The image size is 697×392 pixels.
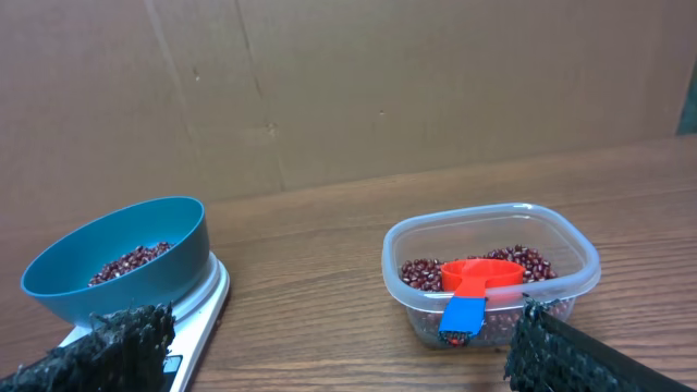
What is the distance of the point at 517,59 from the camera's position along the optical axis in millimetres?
536

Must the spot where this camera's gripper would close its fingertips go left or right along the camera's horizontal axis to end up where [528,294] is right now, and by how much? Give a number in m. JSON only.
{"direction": "right", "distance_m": 0.124}

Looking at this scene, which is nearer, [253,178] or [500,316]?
[500,316]

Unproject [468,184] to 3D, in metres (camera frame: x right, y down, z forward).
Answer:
(0.189, -0.015, 0.542)

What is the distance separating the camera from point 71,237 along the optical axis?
0.385 m

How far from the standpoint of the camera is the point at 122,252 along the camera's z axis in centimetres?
42.2

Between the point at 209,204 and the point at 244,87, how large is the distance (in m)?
0.229

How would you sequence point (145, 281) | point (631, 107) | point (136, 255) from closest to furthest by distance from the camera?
point (145, 281)
point (136, 255)
point (631, 107)

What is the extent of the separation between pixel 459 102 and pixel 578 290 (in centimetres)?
39.4

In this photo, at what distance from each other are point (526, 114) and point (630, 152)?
0.162 meters

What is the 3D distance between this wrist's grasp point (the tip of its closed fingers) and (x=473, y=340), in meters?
0.224

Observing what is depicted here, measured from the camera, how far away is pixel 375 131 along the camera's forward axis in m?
0.597

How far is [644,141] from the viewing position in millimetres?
567

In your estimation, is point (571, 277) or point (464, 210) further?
point (464, 210)

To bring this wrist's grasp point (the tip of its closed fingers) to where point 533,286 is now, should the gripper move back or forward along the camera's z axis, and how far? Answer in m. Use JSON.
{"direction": "forward", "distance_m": 0.143}

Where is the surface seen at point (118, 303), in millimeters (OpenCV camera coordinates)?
(-193, 93, 297)

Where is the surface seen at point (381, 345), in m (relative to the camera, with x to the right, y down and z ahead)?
(0.031, 0.131, 0.306)

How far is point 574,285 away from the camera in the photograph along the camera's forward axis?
237 mm

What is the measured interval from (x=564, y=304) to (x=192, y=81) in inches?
23.13

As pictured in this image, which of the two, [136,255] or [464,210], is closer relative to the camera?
[464,210]

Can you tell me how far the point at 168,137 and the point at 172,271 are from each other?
1.249 ft

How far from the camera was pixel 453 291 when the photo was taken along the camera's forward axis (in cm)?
27.4

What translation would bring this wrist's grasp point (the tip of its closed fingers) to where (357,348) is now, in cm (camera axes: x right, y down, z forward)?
(1.1, 10.0, 21.3)

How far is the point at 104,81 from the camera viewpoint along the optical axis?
23.06 inches

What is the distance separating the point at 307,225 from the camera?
0.520 m

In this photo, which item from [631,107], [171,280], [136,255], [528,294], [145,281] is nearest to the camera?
[528,294]
